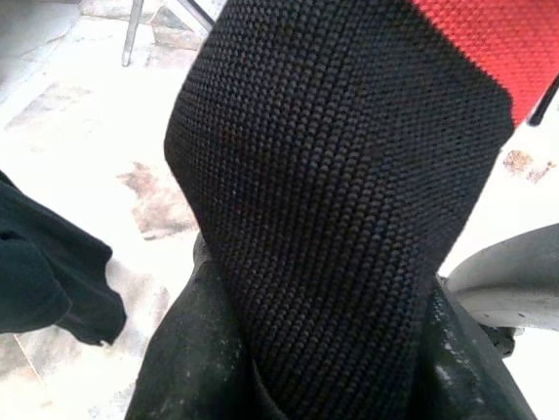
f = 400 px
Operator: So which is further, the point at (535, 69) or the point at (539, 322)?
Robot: the point at (539, 322)
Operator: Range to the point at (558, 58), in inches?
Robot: 2.6 inches
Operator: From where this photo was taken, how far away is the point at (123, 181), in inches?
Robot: 39.4 inches
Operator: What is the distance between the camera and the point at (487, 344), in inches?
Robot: 2.5 inches
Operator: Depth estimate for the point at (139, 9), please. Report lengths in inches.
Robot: 38.9 inches
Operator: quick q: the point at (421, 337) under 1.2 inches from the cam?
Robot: nope
